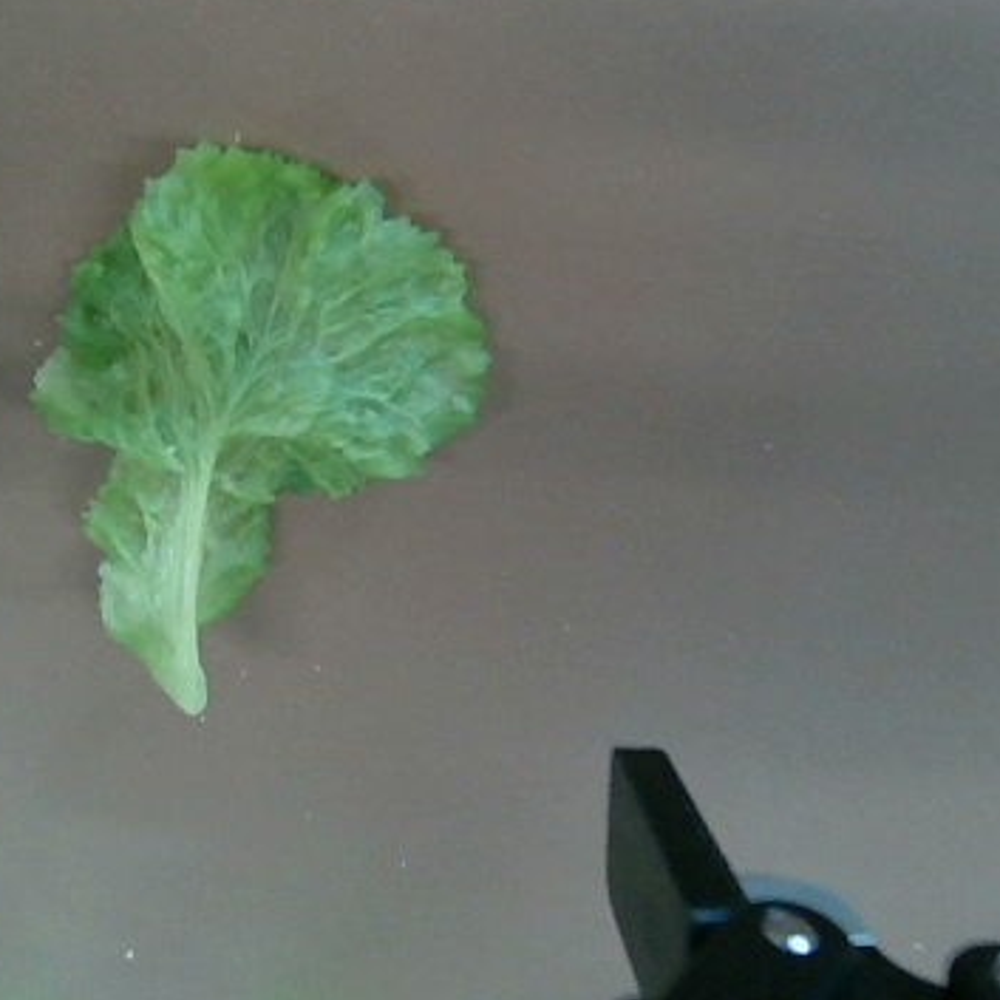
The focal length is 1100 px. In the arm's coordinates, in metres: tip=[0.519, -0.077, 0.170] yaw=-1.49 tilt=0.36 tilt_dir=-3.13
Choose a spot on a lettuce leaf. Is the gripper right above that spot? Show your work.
Lettuce leaf: pixel (267, 338)
Where the gripper would land: (341, 345)
Gap right in the image ≈ -0.020 m
Gap up in the image ≈ 0.003 m
Image right, in the arm's axes = (cos(yaw), sin(yaw)) = (cos(-1.49), sin(-1.49)) = (0.081, -0.997)
Image up, in the arm's axes = (-sin(yaw), cos(yaw)) = (0.997, 0.081)
Move = gap right × image right + gap up × image up = -0.020 × (0.081, -0.997) + 0.003 × (0.997, 0.081) = (0.001, 0.020) m
Goal = tip + move = (0.519, -0.077) + (0.001, 0.020) = (0.520, -0.057) m
Length of the move = √(0.001² + 0.020²) = 0.02002 m
Lined up (within 0.02 m)? 0.02002 ≥ 0.02, so no
